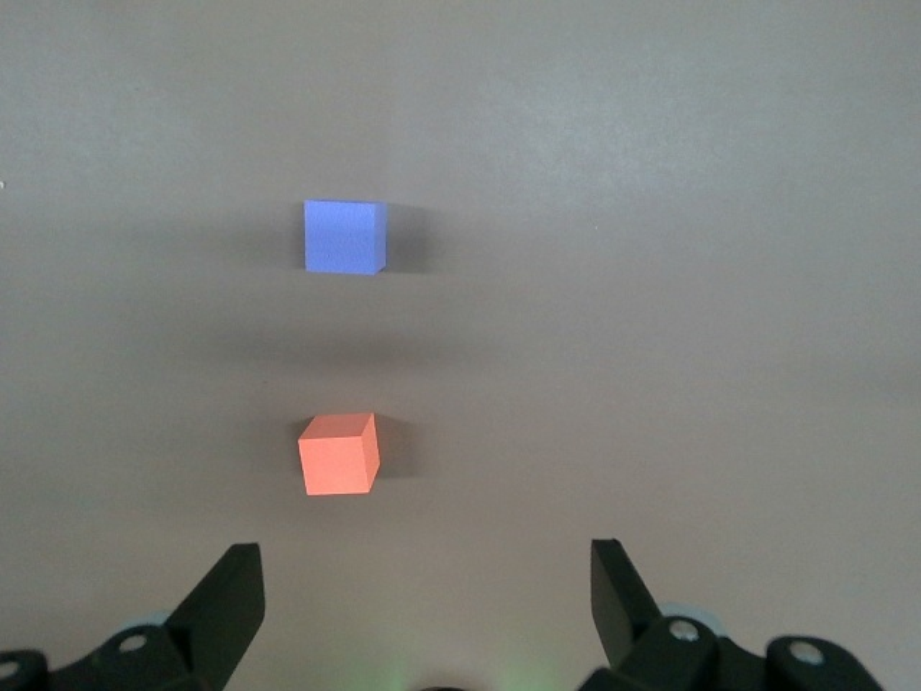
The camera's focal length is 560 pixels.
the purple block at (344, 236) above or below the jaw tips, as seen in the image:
Above
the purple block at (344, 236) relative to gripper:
Left 87 mm, up 117 mm, forward 322 mm
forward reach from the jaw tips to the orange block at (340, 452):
359 mm
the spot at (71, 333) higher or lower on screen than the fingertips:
Higher
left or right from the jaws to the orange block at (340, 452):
Left
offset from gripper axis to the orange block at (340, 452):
Left 103 mm, down 82 mm
